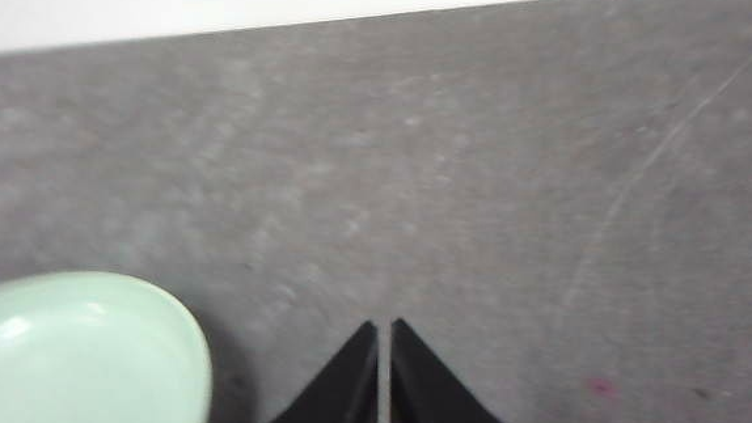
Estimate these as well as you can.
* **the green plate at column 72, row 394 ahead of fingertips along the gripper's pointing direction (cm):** 12.2
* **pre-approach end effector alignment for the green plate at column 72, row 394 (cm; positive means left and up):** [+14.5, -11.4]
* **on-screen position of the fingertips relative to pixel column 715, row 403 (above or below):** above
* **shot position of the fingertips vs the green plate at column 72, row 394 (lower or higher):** higher
